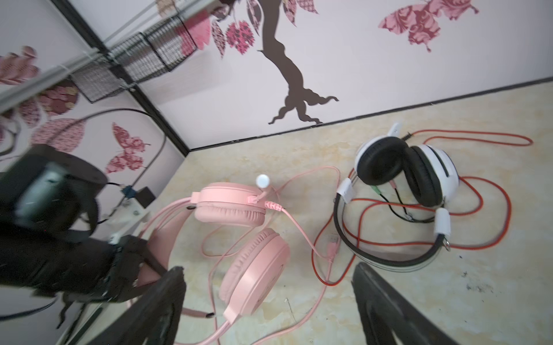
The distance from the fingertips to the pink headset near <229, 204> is sixteen centimetres.
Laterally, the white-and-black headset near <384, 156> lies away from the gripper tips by twenty-two centimetres to the right.
